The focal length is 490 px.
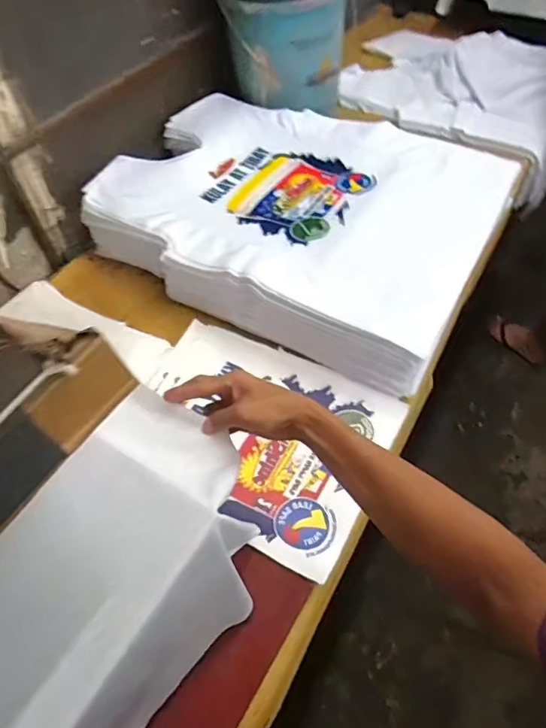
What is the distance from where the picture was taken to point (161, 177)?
1.02m

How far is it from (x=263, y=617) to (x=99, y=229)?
78.0 centimetres

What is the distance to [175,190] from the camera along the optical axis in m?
0.99

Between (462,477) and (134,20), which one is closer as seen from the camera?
(134,20)

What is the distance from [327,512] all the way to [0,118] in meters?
0.84

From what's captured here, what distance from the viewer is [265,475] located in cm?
73.4

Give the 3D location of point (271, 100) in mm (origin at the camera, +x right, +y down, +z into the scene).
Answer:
(-5, -641, 1182)

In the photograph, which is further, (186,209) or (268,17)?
(268,17)

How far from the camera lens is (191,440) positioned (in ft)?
1.75

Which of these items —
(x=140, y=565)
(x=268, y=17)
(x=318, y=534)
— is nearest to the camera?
(x=140, y=565)

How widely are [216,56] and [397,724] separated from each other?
1643mm

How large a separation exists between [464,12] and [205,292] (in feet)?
4.85

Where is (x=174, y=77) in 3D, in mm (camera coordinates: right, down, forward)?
(-226, -659, 1120)

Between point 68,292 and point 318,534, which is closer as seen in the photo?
point 318,534

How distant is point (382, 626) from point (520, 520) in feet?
1.73

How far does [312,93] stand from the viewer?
3.901ft

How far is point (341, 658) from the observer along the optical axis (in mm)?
1247

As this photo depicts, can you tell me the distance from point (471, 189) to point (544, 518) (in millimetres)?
987

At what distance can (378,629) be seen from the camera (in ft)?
4.21

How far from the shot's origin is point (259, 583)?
0.63 meters

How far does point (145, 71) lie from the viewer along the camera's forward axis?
1.04 metres

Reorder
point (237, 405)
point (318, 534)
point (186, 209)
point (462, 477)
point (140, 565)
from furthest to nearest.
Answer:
point (462, 477), point (186, 209), point (318, 534), point (237, 405), point (140, 565)

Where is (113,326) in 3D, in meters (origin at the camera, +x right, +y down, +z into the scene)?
(-0.298, -0.070, 0.911)
